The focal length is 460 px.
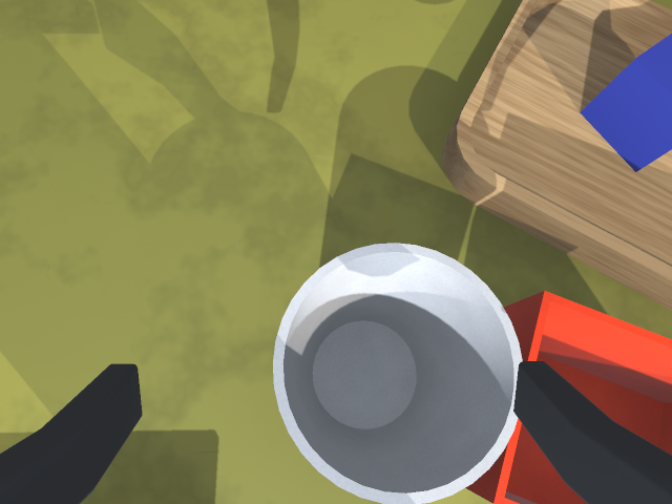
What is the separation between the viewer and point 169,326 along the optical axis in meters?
0.21

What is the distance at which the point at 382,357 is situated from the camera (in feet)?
0.68

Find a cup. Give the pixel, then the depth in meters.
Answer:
(397, 374), 0.207 meters

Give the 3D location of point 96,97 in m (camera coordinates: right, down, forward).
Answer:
(-0.123, -0.079, 0.238)

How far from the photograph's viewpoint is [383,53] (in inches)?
10.28

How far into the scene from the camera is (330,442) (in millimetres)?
153

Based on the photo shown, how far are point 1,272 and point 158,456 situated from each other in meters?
0.11

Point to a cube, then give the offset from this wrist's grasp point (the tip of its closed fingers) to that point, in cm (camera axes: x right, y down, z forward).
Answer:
(637, 107), offset (14.9, -10.5, 11.3)

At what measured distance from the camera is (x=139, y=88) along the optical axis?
9.50 inches

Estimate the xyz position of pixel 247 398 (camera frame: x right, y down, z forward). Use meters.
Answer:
(-0.039, 0.064, 0.202)

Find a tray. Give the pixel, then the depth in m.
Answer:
[564, 144], 0.251 m

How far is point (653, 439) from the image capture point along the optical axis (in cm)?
20.9

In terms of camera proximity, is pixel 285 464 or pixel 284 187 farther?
pixel 284 187

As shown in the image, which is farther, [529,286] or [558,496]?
[529,286]

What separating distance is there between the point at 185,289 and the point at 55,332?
0.189ft

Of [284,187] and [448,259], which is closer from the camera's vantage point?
[448,259]

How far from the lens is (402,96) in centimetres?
25.4

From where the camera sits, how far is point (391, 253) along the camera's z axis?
0.15m

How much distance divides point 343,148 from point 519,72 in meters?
0.11

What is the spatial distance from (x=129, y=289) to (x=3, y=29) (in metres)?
0.16
